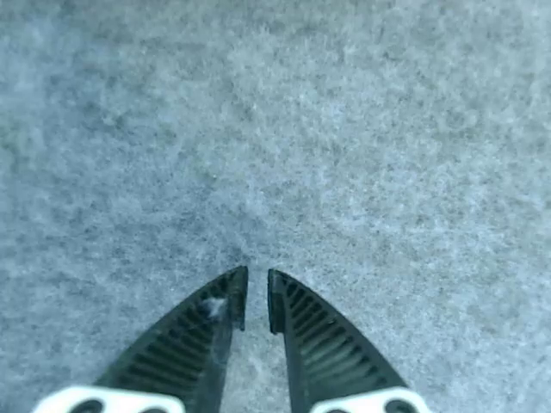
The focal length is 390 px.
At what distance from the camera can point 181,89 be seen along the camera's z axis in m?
0.138

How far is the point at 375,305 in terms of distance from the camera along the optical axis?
5.38 inches

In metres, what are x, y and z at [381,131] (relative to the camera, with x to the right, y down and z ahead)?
(0.035, -0.028, 0.144)

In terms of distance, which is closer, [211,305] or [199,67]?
[211,305]

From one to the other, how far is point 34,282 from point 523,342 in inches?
6.69

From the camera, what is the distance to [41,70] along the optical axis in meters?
0.135

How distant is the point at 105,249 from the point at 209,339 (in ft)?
0.190

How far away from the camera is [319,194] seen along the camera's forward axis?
13.9 cm

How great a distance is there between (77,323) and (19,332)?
18 millimetres

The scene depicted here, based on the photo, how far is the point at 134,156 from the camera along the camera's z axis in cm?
13.4

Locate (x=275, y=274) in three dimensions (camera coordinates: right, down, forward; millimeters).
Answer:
(-3, 21, 120)

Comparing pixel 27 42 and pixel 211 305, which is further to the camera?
pixel 27 42

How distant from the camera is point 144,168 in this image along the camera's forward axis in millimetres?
134

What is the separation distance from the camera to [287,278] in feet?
0.388

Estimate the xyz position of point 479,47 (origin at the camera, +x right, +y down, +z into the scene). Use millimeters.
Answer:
(75, -62, 152)

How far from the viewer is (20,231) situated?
12.8 centimetres

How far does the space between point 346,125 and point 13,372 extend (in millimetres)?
138

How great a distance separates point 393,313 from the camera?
0.137 m

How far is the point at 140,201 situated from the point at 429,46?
0.398 ft

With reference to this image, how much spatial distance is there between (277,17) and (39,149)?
96 millimetres
